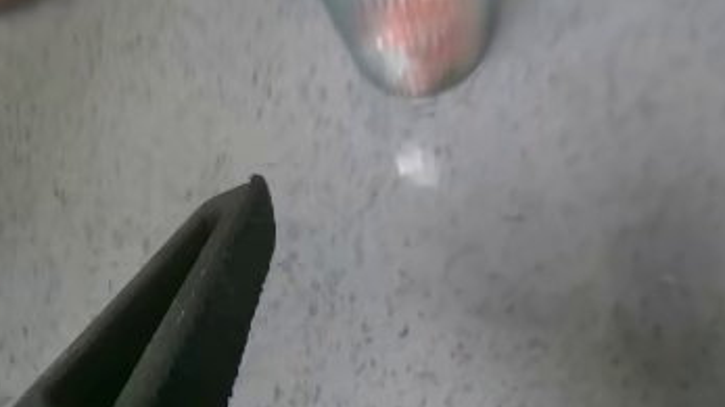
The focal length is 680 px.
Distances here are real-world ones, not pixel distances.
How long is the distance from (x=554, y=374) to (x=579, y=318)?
0.028 meters

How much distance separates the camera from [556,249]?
30.1 cm

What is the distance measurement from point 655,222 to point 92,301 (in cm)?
26.5

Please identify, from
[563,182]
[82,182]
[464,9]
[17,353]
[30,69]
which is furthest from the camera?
[30,69]

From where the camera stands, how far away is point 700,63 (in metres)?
0.318

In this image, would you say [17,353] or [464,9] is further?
[17,353]

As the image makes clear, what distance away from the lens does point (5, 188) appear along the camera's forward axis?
0.369 meters

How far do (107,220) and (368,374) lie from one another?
0.152 meters

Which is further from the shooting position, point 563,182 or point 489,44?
point 489,44

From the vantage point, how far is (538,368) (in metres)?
0.285

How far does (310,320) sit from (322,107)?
0.107 m

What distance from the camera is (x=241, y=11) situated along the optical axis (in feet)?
1.241

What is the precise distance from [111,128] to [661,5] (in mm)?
287

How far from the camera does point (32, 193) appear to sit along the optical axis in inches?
14.37

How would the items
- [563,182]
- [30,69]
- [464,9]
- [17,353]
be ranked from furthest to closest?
[30,69]
[17,353]
[563,182]
[464,9]

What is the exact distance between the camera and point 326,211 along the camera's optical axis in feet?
1.082

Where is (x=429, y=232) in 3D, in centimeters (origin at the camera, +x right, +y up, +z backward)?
(3.2, -1.4, -31.6)

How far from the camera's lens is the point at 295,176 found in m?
0.339

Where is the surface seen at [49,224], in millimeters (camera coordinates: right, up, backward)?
(-151, -11, -357)

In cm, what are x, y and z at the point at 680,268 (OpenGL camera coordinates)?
(14.2, -2.9, -28.6)

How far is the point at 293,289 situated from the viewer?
320 mm

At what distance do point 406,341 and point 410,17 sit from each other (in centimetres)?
13.8

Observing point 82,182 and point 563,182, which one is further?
point 82,182
